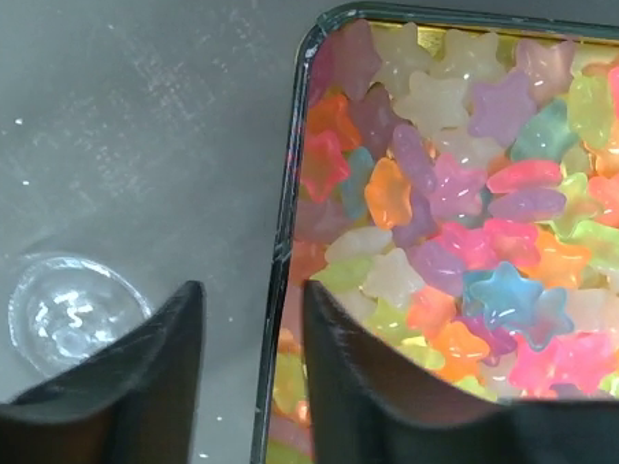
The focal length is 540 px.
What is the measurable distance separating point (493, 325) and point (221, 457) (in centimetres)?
12.2

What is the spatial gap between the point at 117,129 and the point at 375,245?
0.09m

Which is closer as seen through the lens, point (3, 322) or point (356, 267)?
point (356, 267)

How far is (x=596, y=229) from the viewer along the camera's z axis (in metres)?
0.17

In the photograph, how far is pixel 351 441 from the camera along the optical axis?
76 mm

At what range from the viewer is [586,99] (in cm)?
15.9

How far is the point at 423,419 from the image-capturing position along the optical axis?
0.203ft

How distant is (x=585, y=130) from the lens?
162 mm

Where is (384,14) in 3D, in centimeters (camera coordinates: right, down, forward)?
(2.1, -6.3, 15.5)

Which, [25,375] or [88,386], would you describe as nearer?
[88,386]

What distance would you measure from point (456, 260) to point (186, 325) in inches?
3.82

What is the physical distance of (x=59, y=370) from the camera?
0.676 feet

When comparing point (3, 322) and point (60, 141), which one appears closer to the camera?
point (60, 141)

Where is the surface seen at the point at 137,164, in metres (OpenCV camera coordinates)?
(-0.058, -0.023, 0.177)

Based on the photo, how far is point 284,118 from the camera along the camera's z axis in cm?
17.2

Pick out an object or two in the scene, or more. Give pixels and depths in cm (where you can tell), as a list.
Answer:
- candies (485, 258): 17.5 cm
- clear plastic cup (76, 312)
- dark metal tin (286, 230)

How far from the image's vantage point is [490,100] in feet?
0.52
